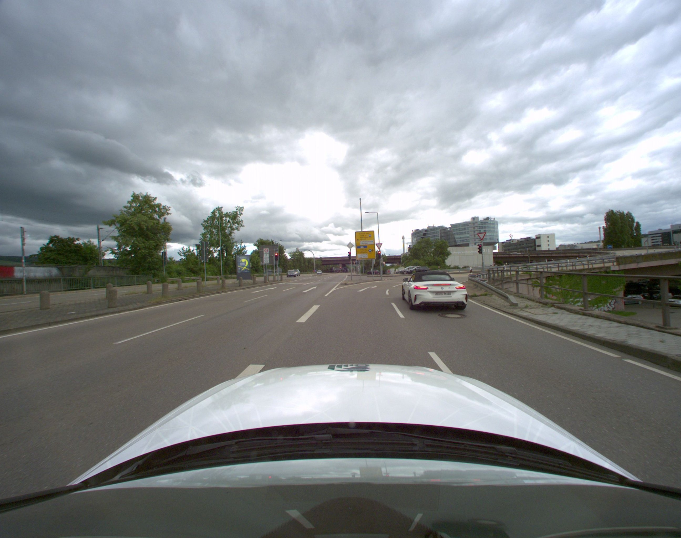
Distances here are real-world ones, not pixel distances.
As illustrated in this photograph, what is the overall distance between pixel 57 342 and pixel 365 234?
26.1 m

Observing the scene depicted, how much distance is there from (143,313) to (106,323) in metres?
1.79

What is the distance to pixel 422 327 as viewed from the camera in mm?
6299

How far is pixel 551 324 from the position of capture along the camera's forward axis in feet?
20.2

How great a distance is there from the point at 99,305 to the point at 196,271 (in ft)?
94.6

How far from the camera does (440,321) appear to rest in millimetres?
6975

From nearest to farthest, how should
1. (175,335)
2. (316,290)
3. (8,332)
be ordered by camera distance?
1. (175,335)
2. (8,332)
3. (316,290)

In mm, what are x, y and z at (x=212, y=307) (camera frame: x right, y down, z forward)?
(-5119, 1529, 9818)

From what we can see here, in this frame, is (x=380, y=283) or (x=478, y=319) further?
(x=380, y=283)

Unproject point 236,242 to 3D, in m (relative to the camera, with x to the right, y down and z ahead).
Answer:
(-22.67, -5.15, 53.11)

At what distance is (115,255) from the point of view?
27664 mm

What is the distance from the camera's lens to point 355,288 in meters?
17.7

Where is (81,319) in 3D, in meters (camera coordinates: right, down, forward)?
(-8.21, 1.59, 7.92)

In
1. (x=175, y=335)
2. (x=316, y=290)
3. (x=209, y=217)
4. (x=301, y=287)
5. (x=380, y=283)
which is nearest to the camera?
(x=175, y=335)

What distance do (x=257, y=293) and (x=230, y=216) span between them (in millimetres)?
39452

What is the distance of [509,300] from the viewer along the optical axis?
866 cm

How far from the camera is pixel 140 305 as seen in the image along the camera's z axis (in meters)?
10.3

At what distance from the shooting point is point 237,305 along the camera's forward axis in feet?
34.3

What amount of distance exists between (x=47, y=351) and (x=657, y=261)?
179ft

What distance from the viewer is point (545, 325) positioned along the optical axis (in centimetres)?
629

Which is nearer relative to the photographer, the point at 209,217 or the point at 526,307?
the point at 526,307

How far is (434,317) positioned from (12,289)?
34.4 m

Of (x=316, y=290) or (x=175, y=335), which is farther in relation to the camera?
(x=316, y=290)
